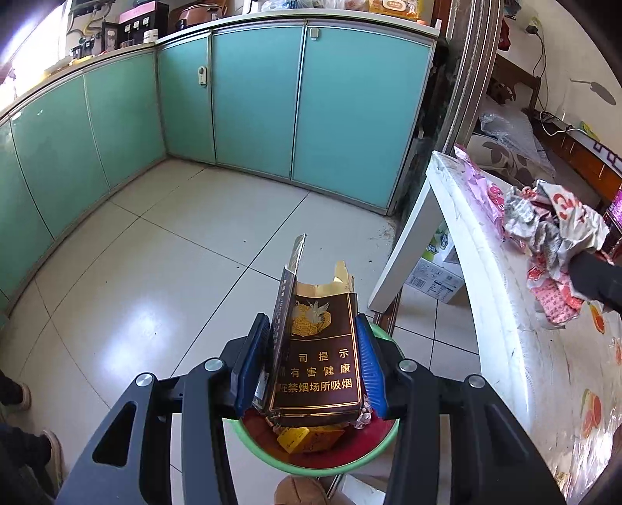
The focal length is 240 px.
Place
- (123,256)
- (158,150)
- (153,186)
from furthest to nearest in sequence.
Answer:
(158,150) > (153,186) > (123,256)

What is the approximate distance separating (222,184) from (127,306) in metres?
0.684

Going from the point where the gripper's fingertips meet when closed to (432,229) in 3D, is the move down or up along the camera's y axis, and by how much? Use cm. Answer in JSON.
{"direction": "up", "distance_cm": 9.7}

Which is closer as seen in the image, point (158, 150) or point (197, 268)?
point (197, 268)

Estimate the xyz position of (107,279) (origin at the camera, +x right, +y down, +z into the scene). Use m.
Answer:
(-0.720, 0.061, 0.611)

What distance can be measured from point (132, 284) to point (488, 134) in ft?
4.234

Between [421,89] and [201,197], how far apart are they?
0.946 meters

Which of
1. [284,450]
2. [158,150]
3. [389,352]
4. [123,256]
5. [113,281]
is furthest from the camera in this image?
[158,150]

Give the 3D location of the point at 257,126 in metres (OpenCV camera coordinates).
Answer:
(-0.224, -0.563, 0.862)

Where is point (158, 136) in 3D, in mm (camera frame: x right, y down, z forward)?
(-884, -723, 1030)

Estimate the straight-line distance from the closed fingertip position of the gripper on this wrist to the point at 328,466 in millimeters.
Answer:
257

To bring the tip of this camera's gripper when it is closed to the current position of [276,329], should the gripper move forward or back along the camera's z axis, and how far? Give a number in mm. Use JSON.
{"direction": "back", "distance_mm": 23}

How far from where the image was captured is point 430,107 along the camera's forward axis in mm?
630

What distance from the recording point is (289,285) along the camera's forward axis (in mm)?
112

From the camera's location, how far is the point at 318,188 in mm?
984

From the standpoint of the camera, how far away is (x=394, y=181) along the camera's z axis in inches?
32.44

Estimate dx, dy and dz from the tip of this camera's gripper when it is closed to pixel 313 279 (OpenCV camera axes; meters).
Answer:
(0.005, 0.020, 0.590)

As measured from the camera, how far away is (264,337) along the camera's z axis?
10.3cm

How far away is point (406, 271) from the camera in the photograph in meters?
0.515

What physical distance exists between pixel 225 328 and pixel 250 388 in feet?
1.844

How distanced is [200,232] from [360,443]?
798 millimetres

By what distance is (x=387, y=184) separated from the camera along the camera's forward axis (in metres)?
0.846

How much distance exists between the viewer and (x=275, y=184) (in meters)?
1.033

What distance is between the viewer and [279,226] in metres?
0.855

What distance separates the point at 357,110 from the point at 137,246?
0.931 m

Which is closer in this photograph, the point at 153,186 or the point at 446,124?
the point at 446,124
